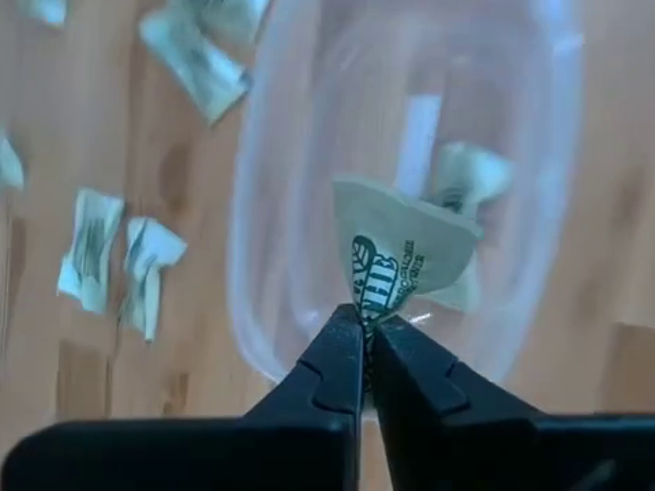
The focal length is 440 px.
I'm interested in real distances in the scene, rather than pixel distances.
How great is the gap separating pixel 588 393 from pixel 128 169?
22.9cm

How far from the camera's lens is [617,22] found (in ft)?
0.503

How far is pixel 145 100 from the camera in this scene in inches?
8.67

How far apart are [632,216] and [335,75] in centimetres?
12.6

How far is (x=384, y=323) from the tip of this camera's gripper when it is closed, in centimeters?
1.4

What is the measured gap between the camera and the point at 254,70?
199 mm

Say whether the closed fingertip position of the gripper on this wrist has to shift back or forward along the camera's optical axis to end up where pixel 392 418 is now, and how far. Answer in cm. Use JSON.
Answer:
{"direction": "back", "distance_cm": 2.8}

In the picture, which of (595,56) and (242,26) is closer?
(595,56)

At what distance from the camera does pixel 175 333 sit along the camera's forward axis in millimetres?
223

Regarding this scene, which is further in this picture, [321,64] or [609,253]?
[321,64]

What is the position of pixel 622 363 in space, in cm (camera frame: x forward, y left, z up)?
(15.9, -10.7, -4.3)

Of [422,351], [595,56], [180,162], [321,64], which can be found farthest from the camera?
[180,162]

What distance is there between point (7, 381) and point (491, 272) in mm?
284

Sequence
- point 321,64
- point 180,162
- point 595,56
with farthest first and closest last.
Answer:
point 180,162
point 321,64
point 595,56

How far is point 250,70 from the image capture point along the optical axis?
200 millimetres

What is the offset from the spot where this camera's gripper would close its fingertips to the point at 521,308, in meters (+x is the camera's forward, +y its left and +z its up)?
(0.060, -0.064, -0.005)

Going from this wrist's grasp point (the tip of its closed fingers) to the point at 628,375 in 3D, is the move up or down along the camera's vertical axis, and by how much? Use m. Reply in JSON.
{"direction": "down", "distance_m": 0.028}

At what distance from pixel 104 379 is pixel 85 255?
0.224 ft

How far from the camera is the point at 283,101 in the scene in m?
0.196

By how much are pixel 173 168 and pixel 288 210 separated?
0.065m

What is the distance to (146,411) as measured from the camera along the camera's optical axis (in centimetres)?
23.2

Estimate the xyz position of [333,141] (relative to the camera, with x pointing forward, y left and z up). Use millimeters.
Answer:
(189, -3, 45)

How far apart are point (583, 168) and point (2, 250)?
1.000 feet

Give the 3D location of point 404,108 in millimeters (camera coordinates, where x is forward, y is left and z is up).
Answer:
(179, -31, 55)

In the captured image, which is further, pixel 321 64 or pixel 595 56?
pixel 321 64

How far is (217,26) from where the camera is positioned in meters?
0.201

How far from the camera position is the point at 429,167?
0.176 metres
